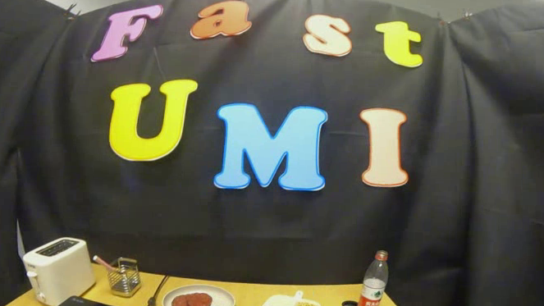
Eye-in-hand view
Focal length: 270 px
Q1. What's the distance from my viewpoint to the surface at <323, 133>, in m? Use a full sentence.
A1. The image puts the surface at <323, 133> at a depth of 0.836 m.

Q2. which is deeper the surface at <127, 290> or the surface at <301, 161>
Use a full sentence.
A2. As for the surface at <127, 290> and the surface at <301, 161>, the farther away is the surface at <301, 161>.

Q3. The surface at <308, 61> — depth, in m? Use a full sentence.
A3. From the lens, the surface at <308, 61> is about 0.859 m away.

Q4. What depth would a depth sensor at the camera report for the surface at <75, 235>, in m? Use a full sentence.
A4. From where the picture was taken, the surface at <75, 235> is about 0.776 m away.

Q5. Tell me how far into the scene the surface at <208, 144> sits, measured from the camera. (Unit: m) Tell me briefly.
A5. The surface at <208, 144> is at a depth of 0.841 m.

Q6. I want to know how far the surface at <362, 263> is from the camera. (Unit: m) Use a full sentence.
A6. The camera is separated from the surface at <362, 263> by 0.798 m.

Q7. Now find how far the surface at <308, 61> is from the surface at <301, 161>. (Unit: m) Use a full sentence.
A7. A string stretched from the surface at <301, 161> to the surface at <308, 61> would measure 0.393 m.

